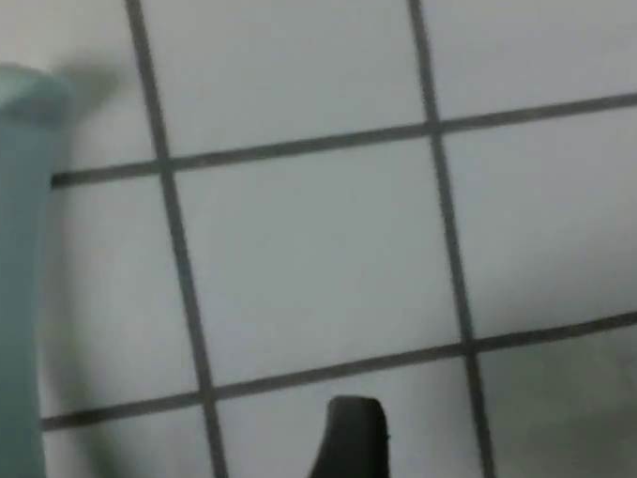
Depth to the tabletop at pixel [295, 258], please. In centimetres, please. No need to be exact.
14cm
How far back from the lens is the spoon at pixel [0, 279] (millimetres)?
131mm
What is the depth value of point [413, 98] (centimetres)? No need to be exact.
14cm
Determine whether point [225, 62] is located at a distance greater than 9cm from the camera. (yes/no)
yes
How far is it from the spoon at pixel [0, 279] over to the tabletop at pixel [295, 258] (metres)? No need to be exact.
0.05m
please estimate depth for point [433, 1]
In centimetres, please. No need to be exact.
14cm
